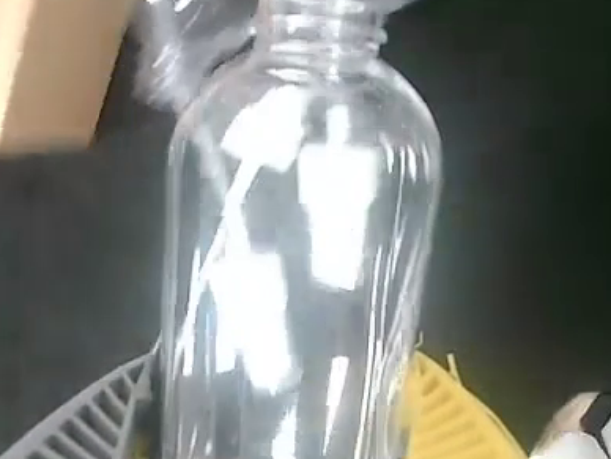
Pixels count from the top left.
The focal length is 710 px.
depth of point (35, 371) 26.3 centimeters
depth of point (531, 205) 21.0 centimeters
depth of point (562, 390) 21.5 centimeters
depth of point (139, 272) 24.7 centimeters
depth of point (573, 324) 21.1 centimeters
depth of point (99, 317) 25.3 centimeters
